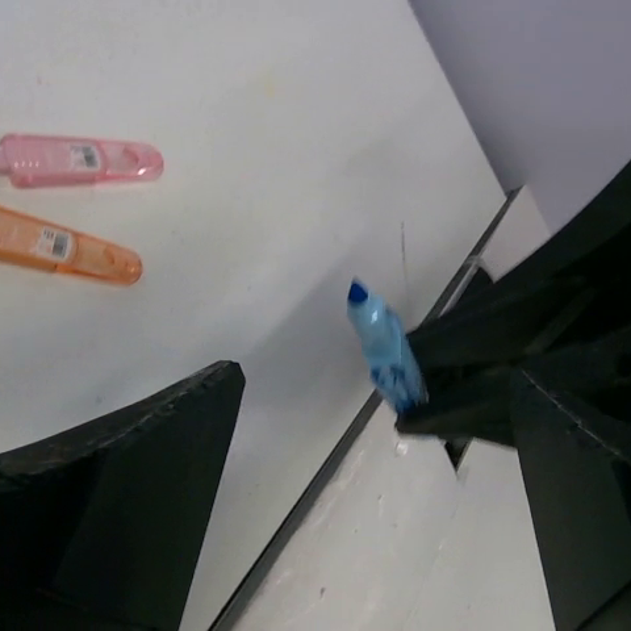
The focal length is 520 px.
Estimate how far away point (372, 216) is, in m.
0.48
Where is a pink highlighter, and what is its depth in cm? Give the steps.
Position in the image: (34, 161)
Opposite edges: (67, 137), (67, 184)
Apparent size = 184 − 137 = 47 px
True size ≈ 2.6 cm
Depth = focal length × true size ÷ apparent size = 520 × 2.6 ÷ 47 = 28.8 cm
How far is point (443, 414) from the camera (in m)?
0.18
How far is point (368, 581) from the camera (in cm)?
40.0
